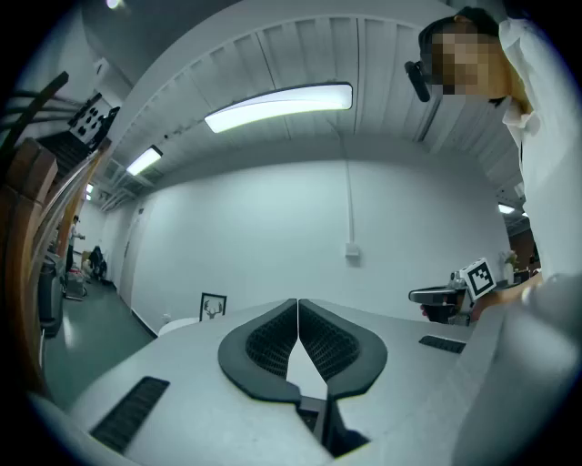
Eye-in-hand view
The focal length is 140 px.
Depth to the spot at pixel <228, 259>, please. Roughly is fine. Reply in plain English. The range from the camera to the spot at pixel <228, 259> is 1094 mm.
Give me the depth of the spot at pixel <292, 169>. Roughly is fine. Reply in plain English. The distance between the lens and the spot at pixel <292, 169> is 1260 mm.
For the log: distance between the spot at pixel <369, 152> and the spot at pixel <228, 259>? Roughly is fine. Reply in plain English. Measured point to point, the spot at pixel <369, 152> and the spot at pixel <228, 259> are 1651 mm apart.
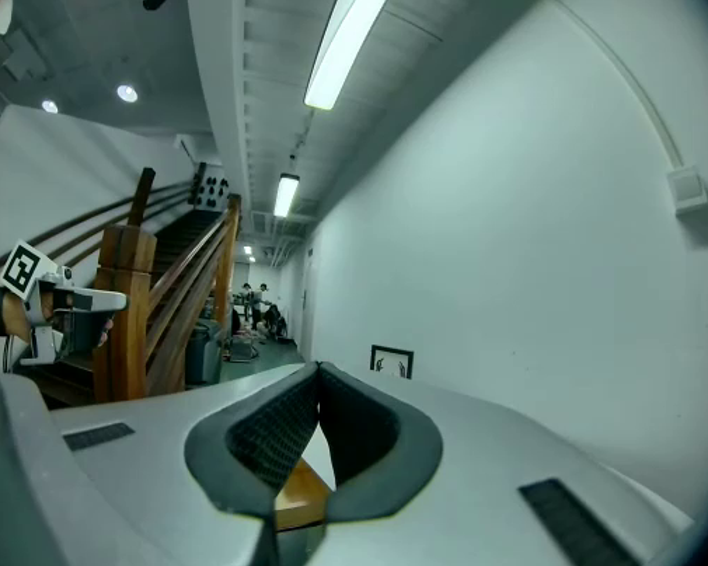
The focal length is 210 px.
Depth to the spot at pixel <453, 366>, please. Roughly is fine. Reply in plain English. The range from the camera to the spot at pixel <453, 366> is 813 mm.
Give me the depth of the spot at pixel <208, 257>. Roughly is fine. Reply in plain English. The distance between the lens and the spot at pixel <208, 257> is 1555 mm.
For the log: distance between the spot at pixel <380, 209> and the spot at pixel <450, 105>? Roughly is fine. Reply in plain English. Measured point to point, the spot at pixel <380, 209> and the spot at pixel <450, 105> are 784 mm apart.
